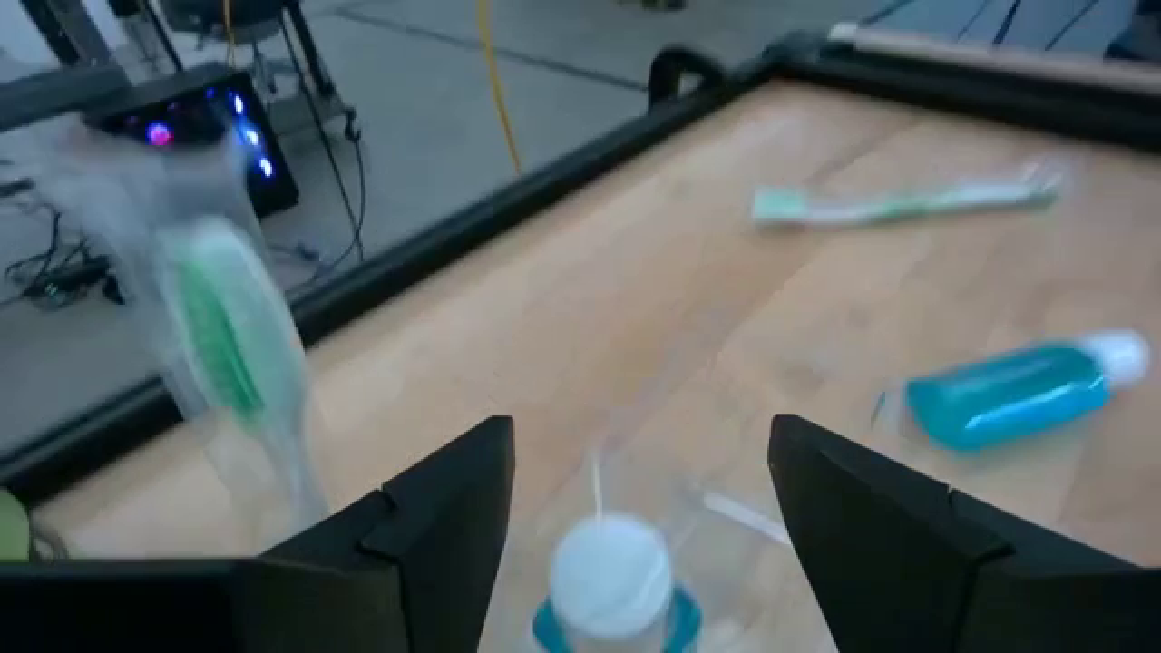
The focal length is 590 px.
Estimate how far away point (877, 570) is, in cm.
7.4
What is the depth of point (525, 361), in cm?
28.0
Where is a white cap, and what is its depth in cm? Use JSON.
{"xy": [1118, 345], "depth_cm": 23.0}
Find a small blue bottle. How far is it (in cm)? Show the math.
Position in the image: (989, 401)
Opposite edges: (1021, 351), (1042, 429)
Size in pixels = sqrt((1042 - 1021)^2 + (429 - 351)^2) = 81 px
True size ≈ 3.1 cm
Depth = focal length * true size / size in pixels = 590 * 3.1 / 81 = 22.6 cm
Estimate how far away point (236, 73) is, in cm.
198.1
